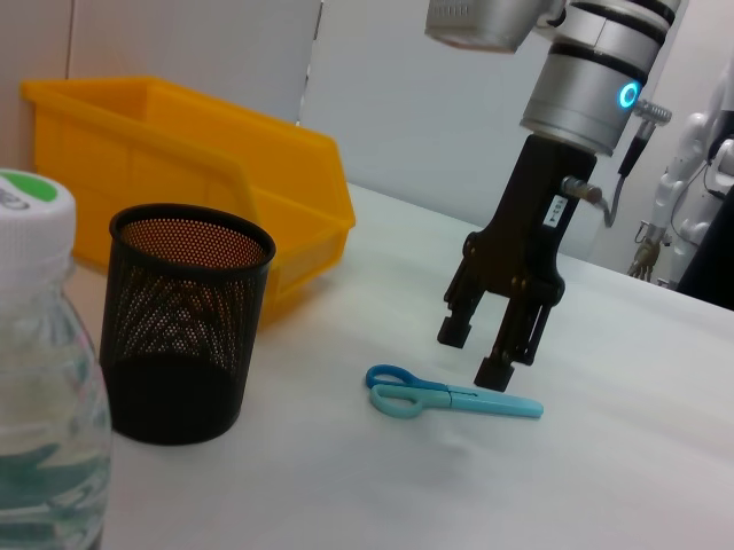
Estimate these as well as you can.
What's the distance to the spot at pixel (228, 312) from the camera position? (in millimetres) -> The camera is 345 mm from the spot at pixel (228, 312).
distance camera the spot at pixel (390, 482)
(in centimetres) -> Its depth is about 38.0 cm.
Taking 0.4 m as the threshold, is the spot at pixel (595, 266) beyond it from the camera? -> yep
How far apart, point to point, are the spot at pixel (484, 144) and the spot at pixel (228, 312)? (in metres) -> It's about 0.595 m.
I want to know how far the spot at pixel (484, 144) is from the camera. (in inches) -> Around 34.1 in.
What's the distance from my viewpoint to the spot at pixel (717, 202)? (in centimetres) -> About 190.5 cm.
